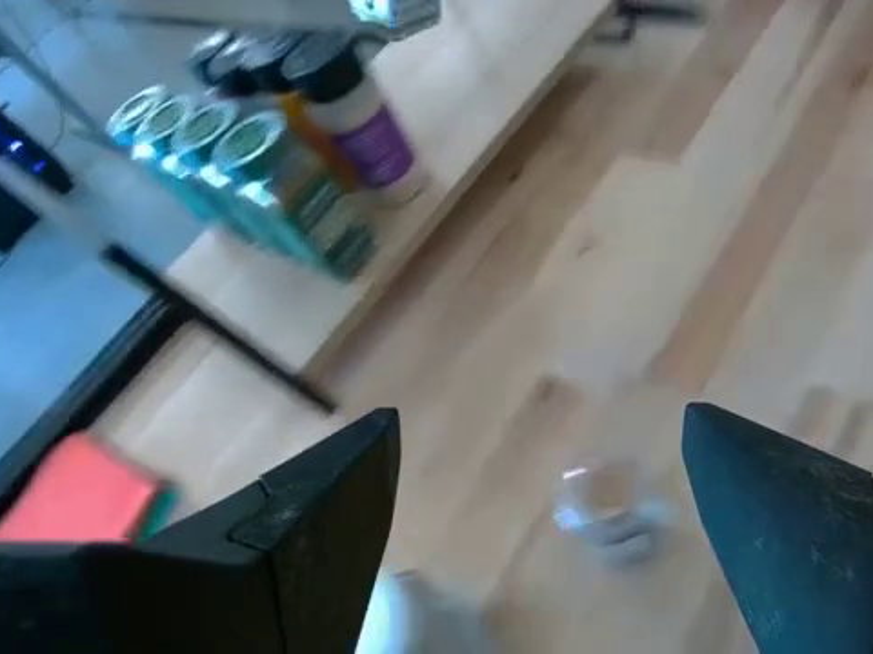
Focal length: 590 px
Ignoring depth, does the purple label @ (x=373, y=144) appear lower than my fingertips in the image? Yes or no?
No.
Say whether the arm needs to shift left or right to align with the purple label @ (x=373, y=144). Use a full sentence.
To line up with the purple label @ (x=373, y=144), the gripper must shift left.
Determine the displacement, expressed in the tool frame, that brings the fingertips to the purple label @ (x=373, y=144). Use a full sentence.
It's 0.080 m to the left, 0.040 m up and 0.297 m forward.
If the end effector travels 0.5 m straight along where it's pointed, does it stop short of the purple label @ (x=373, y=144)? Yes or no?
No.
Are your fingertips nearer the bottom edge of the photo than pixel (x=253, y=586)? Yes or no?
No.
